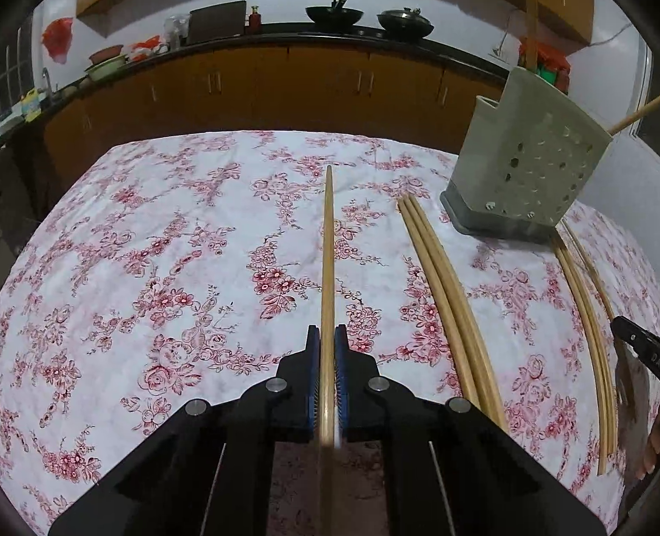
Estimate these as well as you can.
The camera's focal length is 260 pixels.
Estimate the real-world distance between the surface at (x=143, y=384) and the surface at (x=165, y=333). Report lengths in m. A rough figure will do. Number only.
0.03
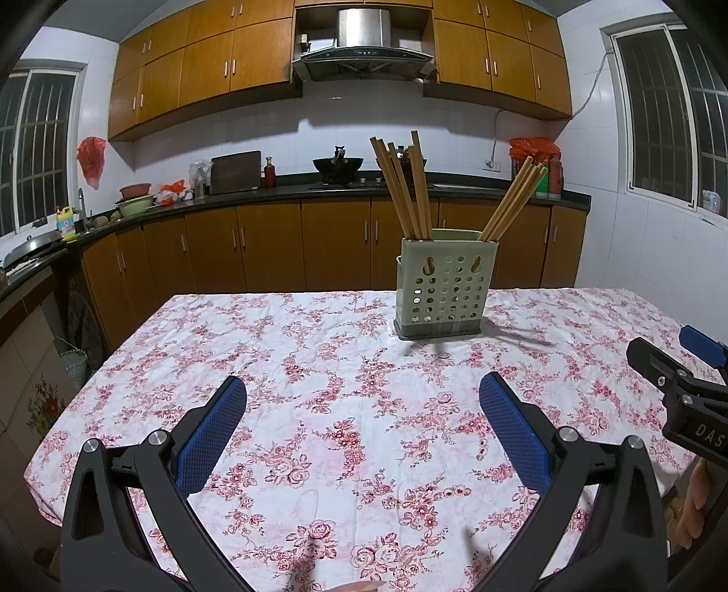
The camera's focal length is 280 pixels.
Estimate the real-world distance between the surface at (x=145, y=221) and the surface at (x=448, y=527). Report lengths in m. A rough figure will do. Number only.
2.09
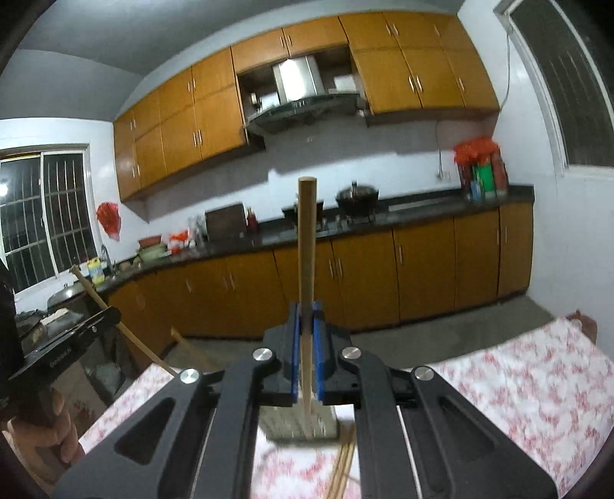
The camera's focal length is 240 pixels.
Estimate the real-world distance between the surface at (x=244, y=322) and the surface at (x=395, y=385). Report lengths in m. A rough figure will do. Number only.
1.80
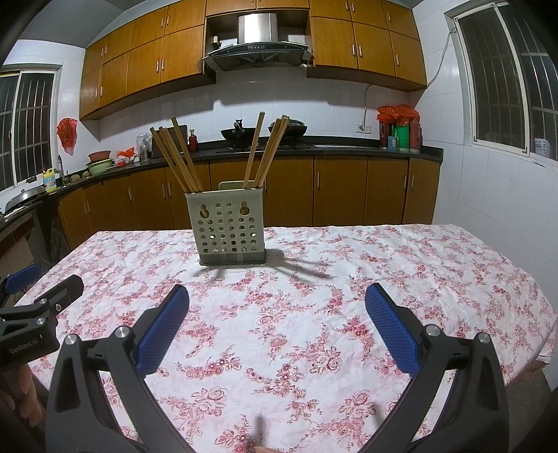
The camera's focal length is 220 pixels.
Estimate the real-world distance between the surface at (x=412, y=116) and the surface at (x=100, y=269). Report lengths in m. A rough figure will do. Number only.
2.43
